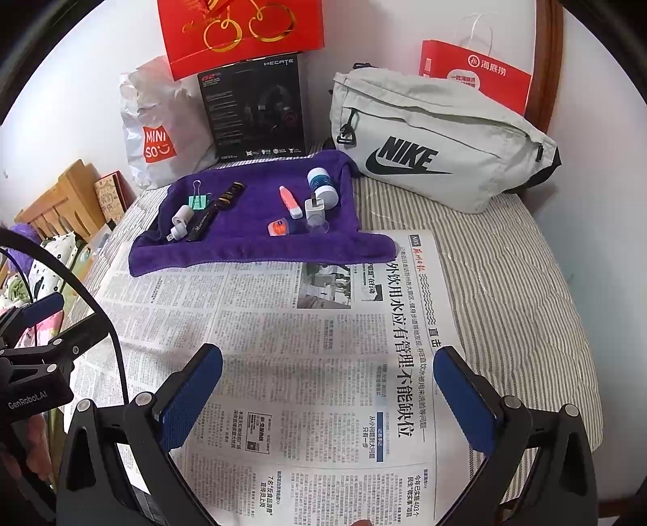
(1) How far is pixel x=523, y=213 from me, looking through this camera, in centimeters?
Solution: That's 37.7 centimeters.
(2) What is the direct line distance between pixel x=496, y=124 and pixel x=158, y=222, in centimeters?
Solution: Close to 56.0 centimeters.
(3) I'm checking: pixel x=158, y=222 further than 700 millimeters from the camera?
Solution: no
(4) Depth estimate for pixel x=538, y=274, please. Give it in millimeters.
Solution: Depth: 287 millimeters.
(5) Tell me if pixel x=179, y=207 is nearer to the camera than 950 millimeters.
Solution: yes
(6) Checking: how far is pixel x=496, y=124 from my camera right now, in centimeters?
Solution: Around 25.1 centimeters.
